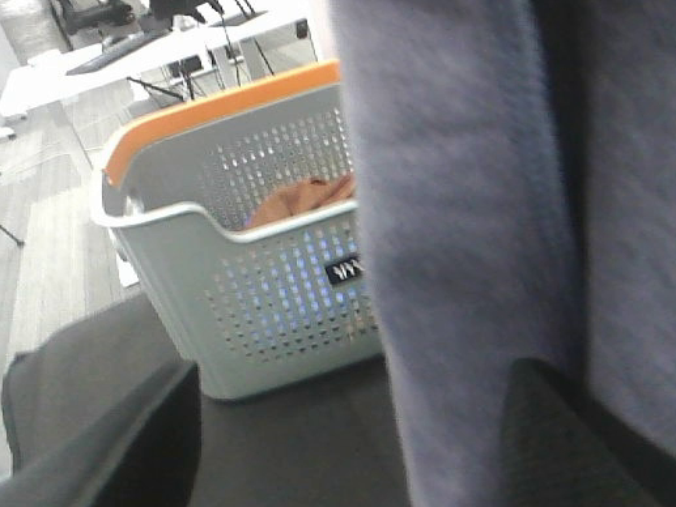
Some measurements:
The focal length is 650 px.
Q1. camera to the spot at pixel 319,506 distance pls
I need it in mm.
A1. 450 millimetres

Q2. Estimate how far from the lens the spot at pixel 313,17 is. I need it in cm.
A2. 75.2 centimetres

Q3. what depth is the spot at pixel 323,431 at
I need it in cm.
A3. 50.6 centimetres

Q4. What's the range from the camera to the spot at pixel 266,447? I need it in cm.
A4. 50.9 centimetres

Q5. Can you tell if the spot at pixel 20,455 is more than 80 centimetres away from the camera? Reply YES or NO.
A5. NO

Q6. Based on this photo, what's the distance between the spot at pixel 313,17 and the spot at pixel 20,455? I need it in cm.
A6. 53.8 centimetres

